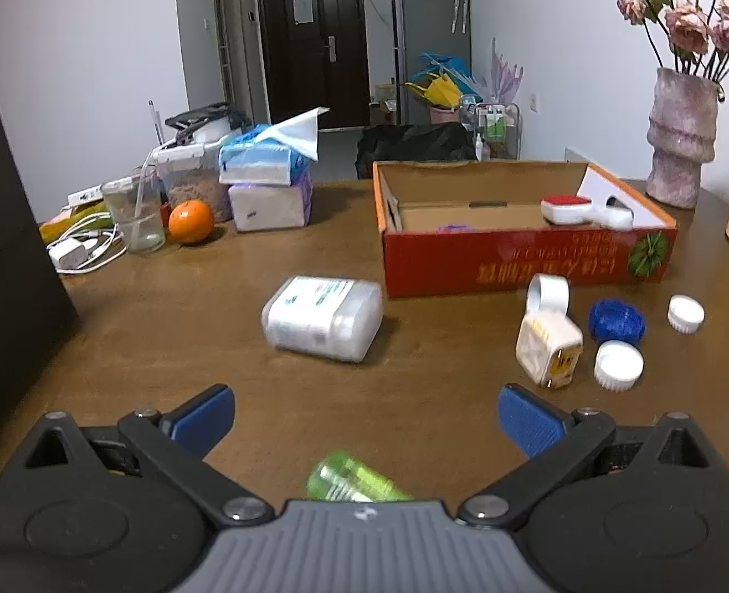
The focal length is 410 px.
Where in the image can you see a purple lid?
(453, 228)

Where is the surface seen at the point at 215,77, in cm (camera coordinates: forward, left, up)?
(283.7, 119.9, 174.2)

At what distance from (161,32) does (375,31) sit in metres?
2.684

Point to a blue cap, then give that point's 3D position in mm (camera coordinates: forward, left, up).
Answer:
(616, 320), at (319, -224, -22)

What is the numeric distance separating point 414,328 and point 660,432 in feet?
0.938

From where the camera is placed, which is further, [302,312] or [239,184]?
[239,184]

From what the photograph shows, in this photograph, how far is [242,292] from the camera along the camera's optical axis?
1.395 feet

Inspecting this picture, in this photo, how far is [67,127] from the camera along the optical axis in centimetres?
229.2

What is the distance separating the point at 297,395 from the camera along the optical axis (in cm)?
30.2

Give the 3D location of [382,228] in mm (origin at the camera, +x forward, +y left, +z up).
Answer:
(362, -16, 60)

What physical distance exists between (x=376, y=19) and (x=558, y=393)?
4760 mm

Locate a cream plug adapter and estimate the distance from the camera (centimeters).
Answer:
[549,348], 27.2 centimeters

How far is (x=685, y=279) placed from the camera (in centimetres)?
38.9

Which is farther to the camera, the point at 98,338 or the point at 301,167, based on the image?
the point at 301,167

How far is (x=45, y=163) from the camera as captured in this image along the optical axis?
2.411 meters

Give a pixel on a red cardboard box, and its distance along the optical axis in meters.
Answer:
(527, 261), 0.371 meters

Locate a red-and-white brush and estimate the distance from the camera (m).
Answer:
[585,209], 0.413 m

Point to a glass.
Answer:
(139, 215)

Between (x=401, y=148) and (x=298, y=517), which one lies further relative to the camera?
(x=401, y=148)

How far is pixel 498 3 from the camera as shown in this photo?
1880 millimetres

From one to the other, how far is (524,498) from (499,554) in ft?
0.053

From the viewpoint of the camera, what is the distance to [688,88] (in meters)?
0.449

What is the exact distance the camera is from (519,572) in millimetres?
44
